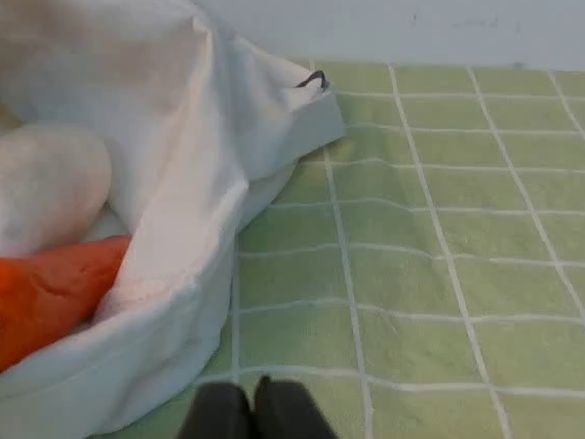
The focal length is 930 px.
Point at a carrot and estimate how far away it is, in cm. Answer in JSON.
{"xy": [40, 292], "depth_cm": 30.8}
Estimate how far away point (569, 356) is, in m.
0.380
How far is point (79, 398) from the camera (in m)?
0.298
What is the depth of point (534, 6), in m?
0.560
